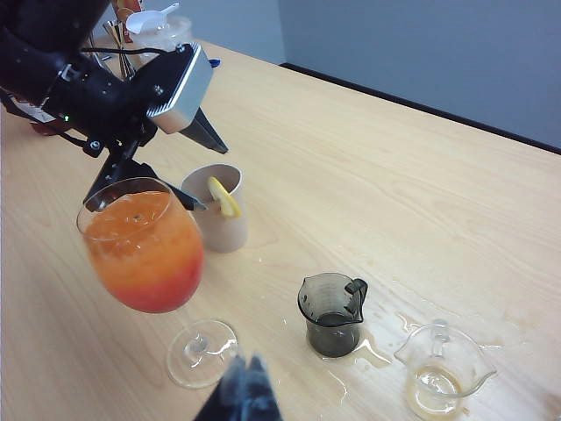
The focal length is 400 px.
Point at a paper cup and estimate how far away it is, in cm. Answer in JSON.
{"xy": [221, 235], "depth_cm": 48.0}
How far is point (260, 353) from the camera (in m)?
0.40
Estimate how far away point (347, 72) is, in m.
2.22
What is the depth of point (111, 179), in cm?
31.4
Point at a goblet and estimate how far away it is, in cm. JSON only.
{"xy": [151, 254], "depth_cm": 26.7}
